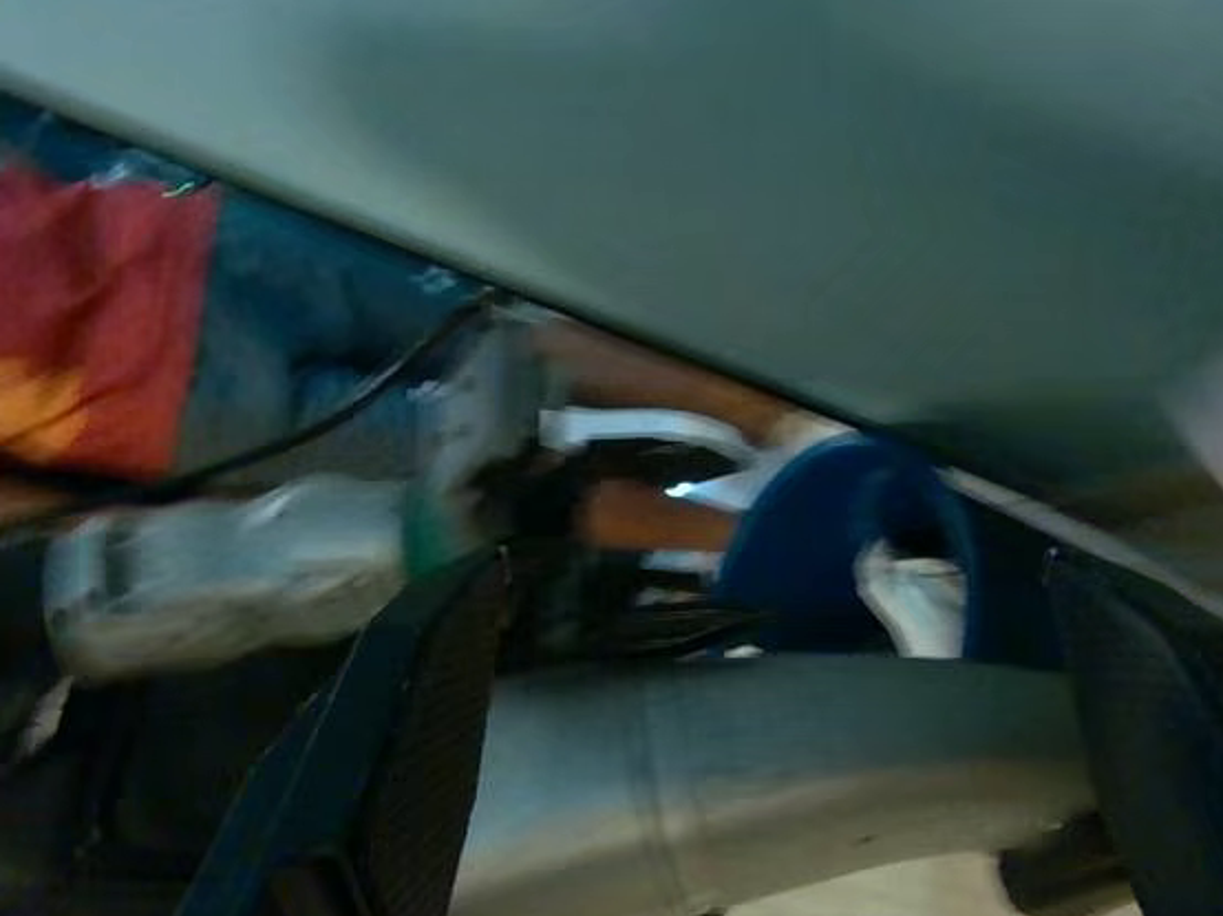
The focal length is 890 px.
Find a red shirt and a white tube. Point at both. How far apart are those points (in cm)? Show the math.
Red shirt: at (124, 259), depth ≈ 100.7 cm
White tube: at (654, 795), depth ≈ 29.8 cm
Offset across the image ≈ 73.1 cm
Depth offset = 100.7 − 29.8 = 70.9 cm
Total distance = √(offset across the image² + depth offset²) = √(73.1² + 70.9²) = 101.8 cm
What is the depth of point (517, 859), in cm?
29.1
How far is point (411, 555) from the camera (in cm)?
30.0
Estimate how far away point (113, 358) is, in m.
1.006
